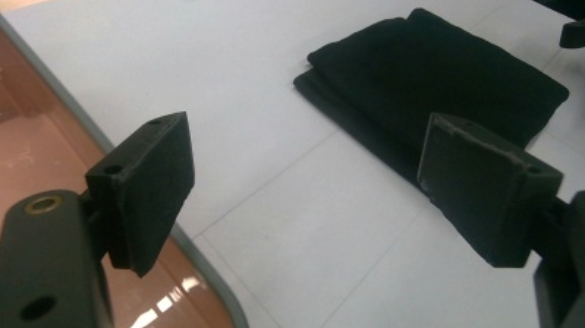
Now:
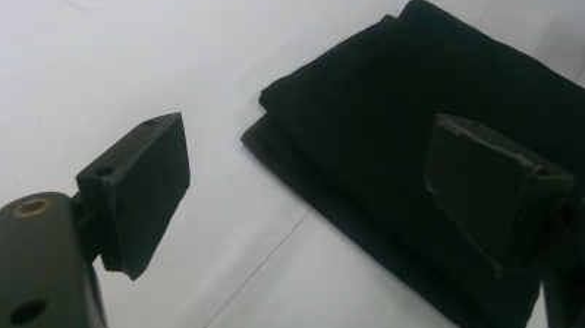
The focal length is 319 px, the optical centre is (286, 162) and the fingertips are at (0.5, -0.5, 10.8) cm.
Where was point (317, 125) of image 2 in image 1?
[348, 75]
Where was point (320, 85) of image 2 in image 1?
[350, 52]
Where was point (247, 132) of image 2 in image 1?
[297, 78]
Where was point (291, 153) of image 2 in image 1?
[328, 91]
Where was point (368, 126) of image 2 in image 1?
[383, 79]
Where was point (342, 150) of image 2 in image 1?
[365, 90]
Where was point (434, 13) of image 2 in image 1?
[433, 18]
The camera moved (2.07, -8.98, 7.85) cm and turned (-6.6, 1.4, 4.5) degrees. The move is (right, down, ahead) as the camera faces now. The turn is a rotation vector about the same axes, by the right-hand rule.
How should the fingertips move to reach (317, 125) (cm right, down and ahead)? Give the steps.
In image 1: (348, 75)
Lens distortion: small
Without the rotation = (348, 75) rotated by (6.6, -1.4, -4.5) degrees = (334, 30)
Shift in y = 30 - 125 = -95 px
Pixels from centre = 30 - 162 = -132 px
Depth = (focal length * move down - pixels from centre * move ahead) / shift = (319 * (-8.98) - (-132) * 7.85) / (-95) = (-2864.62 - (-1036.2)) / (-95) = -1828.42 / (-95) = 19.2 cm
Right of the camera = (x - centre x) * depth / focal length = (317 - 286) * 19.2 / 319 = 1.9 cm
Down from the camera = (y - centre y) * depth / focal length = (125 - 162) * 19.2 / 319 = -2.2 cm
Offset = (right, down, depth) - fingertips = (1.9, -2.2, 19.2) - (0.5, -0.5, 10.8) = (1.4, -1.7, 8.4) cm
Would the fingertips close on that exact spot? no
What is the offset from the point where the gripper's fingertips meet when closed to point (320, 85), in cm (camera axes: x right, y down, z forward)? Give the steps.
In image 1: (350, 52)
Lens distortion: small
Without the rotation = (350, 52) rotated by (6.6, -1.4, -4.5) degrees = (334, 5)
Shift in y = 5 - 85 = -80 px
Pixels from centre = 5 - 162 = -157 px
Depth = (focal length * move down - pixels from centre * move ahead) / shift = (319 * (-8.98) - (-157) * 7.85) / (-80) = (-2864.62 - (-1232.45)) / (-80) = -1632.17 / (-80) = 20.4 cm
Right of the camera = (x - centre x) * depth / focal length = (320 - 286) * 20.4 / 319 = 2.2 cm
Down from the camera = (y - centre y) * depth / focal length = (85 - 162) * 20.4 / 319 = -4.9 cm
Offset = (right, down, depth) - fingertips = (2.2, -4.9, 20.4) - (0.5, -0.5, 10.8) = (1.7, -4.4, 9.6) cm
Would the fingertips close on that exact spot? no
